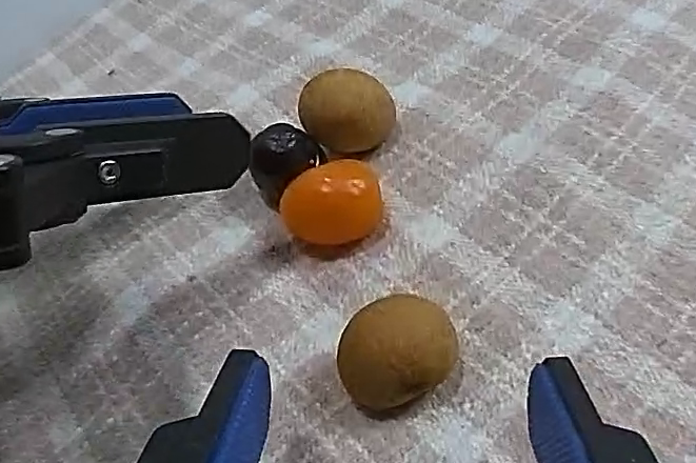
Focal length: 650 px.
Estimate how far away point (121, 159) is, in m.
0.13
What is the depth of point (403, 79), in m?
0.23
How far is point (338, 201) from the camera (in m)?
0.17
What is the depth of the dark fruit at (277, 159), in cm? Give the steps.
Physical size ≈ 2.1 cm
Endpoints: (254, 182), (305, 133)
Size in pixels = √((305 − 254)² + (182 − 133)²) = 71 px
Distance from the camera = focal length × physical size ÷ size in pixels = 650 × 2.1 ÷ 71 = 19.2 cm
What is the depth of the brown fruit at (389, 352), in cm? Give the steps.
Physical size ≈ 2.8 cm
Endpoints: (340, 377), (451, 322)
Size in pixels = √((451 − 340)² + (377 − 322)²) = 124 px
Distance from the camera = focal length × physical size ÷ size in pixels = 650 × 2.8 ÷ 124 = 14.7 cm
